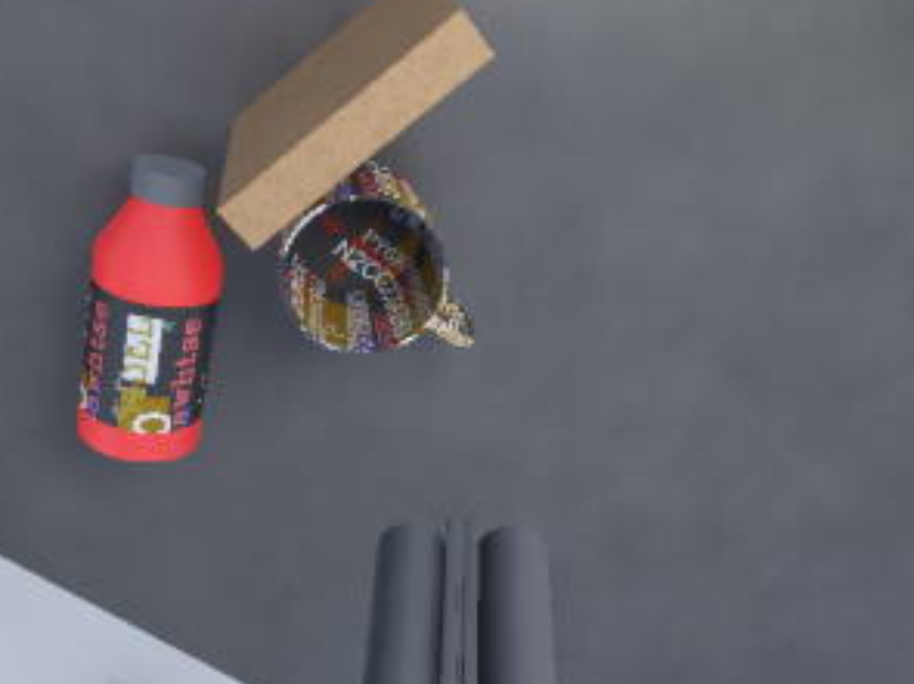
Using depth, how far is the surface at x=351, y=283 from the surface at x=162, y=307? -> approximately 10 centimetres
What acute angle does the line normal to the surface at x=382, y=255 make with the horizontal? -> approximately 90°
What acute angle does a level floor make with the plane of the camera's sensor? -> approximately 26°
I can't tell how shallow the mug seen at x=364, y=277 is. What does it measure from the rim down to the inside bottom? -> approximately 6 centimetres
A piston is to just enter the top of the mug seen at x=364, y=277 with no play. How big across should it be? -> approximately 7 centimetres
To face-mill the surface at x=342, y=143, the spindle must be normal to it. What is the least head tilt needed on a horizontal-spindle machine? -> approximately 90°
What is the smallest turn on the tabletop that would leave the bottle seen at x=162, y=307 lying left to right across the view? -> approximately 76°
